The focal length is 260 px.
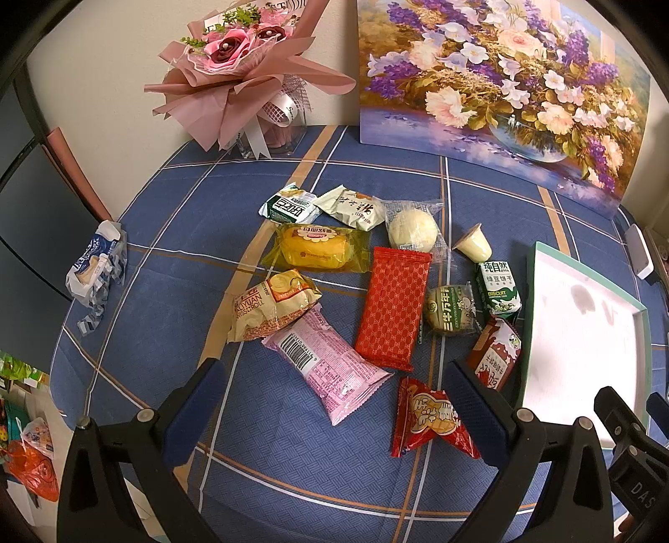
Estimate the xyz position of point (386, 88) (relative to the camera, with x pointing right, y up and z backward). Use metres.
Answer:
(0.087, 0.325, -0.322)

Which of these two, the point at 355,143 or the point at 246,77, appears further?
the point at 355,143

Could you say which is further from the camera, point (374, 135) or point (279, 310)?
point (374, 135)

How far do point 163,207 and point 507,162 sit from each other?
63.9cm

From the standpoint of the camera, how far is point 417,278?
9.33 inches

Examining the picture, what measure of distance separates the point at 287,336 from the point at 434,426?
0.475 ft

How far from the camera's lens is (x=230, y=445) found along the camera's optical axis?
0.20 m

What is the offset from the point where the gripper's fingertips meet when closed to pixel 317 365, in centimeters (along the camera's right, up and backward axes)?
(-1.2, -2.8, -6.8)

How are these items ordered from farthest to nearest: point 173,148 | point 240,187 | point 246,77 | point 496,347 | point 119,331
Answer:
point 173,148 → point 240,187 → point 119,331 → point 246,77 → point 496,347

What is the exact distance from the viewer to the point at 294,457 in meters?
0.19

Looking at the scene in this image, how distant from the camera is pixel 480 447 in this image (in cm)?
6.7

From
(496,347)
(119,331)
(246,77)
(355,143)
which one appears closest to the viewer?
(496,347)

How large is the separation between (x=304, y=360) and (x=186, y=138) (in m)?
0.69

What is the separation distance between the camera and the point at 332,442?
0.20 m

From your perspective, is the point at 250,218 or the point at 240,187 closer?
the point at 250,218

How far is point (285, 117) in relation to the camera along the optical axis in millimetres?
297

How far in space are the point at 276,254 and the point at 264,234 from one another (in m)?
0.05

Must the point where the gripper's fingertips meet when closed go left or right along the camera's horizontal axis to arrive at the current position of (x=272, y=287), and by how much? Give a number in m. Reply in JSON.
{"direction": "left", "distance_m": 0.056}

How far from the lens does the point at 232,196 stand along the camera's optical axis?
374 millimetres

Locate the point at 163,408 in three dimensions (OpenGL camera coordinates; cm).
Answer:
(-5.6, -4.0, -6.4)

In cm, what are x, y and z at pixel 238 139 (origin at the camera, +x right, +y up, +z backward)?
(-15.5, 24.0, -34.8)

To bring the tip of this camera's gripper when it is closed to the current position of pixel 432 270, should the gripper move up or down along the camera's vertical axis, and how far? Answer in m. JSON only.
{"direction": "up", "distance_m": 0.054}

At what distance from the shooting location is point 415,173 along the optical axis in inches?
14.22

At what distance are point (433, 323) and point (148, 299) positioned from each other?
35.6 cm

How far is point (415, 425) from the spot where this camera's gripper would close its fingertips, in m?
0.11

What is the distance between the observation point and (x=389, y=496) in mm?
165

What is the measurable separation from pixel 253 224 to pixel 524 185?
46.4cm
